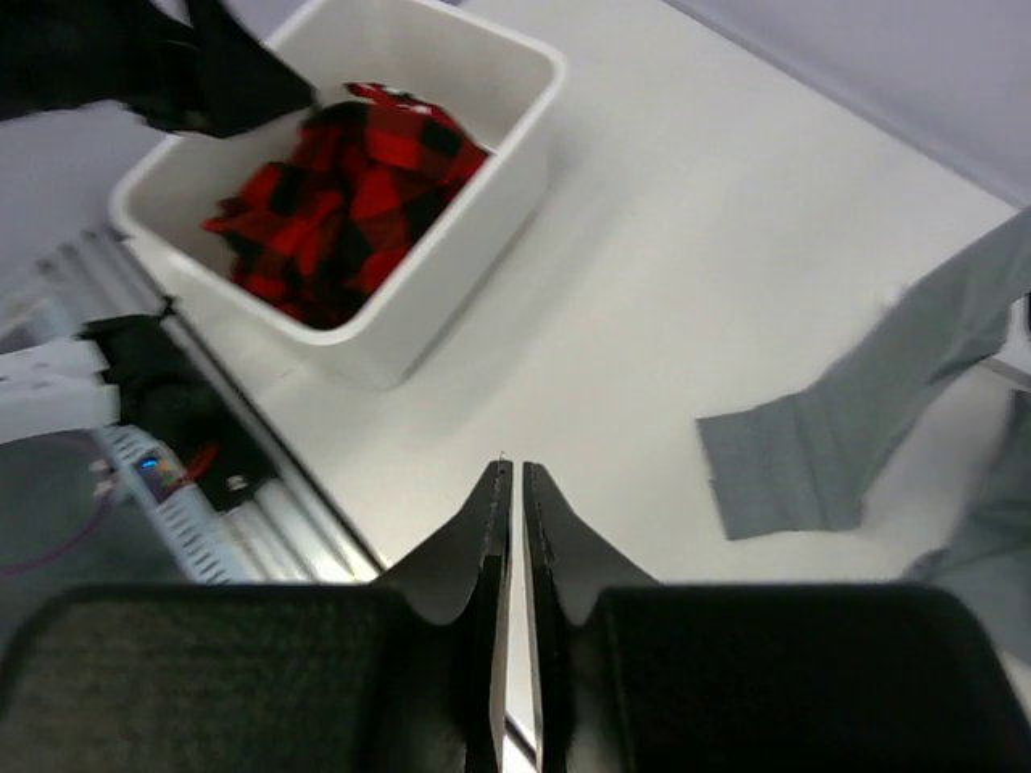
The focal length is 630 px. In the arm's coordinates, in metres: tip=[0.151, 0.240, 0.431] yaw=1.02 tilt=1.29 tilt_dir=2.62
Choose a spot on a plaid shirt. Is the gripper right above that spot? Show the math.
Plaid shirt: at (319, 226)
Spot straight below the gripper: (572, 617)
Error right in the picture: about -0.188 m
Error up in the picture: about 0.292 m
Picture right, in the arm's axes = (cos(yaw), sin(yaw)) = (cos(1.02), sin(1.02)) = (0.523, 0.852)
Picture up, in the arm's axes = (-sin(yaw), cos(yaw)) = (-0.852, 0.523)
Move = error right * picture right + error up * picture up = -0.188 * (0.523, 0.852) + 0.292 * (-0.852, 0.523) = (-0.347, -0.007) m
Target = tip + move = (0.151, 0.240) + (-0.347, -0.007) = (-0.196, 0.233) m
Distance to move = sqrt((-0.347)^2 + (-0.007)^2) = 0.347 m
Lined up (within 0.02 m)? 0.347 >= 0.02, so no
